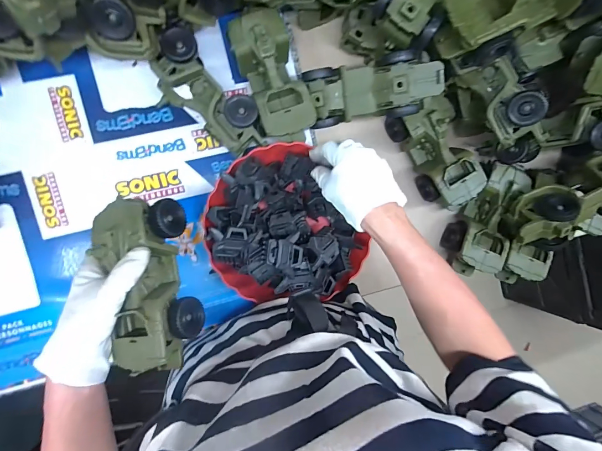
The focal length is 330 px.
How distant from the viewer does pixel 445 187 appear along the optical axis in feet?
1.631

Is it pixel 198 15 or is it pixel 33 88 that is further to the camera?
pixel 33 88

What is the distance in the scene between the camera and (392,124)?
1.720ft

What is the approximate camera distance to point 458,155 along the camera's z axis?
50.3 centimetres

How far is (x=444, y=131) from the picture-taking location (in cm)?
47.9

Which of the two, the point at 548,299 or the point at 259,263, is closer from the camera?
the point at 259,263

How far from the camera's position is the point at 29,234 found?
472 millimetres

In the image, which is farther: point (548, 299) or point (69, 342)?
point (548, 299)

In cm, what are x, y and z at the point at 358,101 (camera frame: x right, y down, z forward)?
(8.3, -17.8, 46.6)

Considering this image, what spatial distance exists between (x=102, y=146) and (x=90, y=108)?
2.24 inches

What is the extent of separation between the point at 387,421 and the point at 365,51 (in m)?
0.488

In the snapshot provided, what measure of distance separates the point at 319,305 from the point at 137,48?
0.374 metres

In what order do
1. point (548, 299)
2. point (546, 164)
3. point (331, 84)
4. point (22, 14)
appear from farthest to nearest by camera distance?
point (548, 299), point (546, 164), point (331, 84), point (22, 14)

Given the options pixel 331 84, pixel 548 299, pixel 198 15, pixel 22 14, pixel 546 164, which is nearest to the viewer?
pixel 22 14

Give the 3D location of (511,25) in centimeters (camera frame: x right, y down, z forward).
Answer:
(22.3, -21.3, 34.5)

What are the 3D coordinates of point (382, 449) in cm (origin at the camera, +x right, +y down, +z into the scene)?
(4.5, 12.4, 18.1)

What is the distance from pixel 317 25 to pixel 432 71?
0.662 feet

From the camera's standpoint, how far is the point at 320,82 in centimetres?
46.7

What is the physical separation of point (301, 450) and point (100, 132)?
49.4 cm

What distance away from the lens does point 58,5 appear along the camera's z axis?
31.0cm

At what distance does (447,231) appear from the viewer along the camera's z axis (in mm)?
564

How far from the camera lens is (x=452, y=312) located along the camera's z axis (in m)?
0.339

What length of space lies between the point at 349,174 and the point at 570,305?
1138 mm
